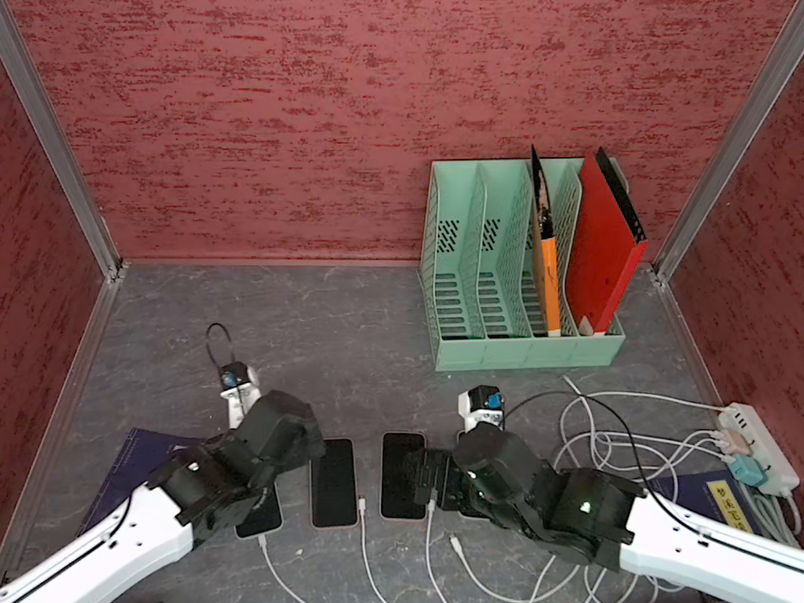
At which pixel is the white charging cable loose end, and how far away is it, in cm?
(487, 588), 82.0 cm
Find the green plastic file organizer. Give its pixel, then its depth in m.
(485, 307), 1.155 m
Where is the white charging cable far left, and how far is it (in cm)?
(293, 595), 81.8 cm
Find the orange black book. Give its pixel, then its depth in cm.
(548, 272), 89.3 cm
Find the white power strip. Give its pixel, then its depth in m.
(781, 477), 0.900 m
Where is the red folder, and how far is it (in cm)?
(606, 242), 93.0 cm
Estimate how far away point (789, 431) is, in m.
0.93
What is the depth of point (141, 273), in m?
1.23
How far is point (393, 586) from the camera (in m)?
0.83
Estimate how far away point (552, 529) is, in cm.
54.5
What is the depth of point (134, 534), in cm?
49.4
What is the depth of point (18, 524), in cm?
93.1
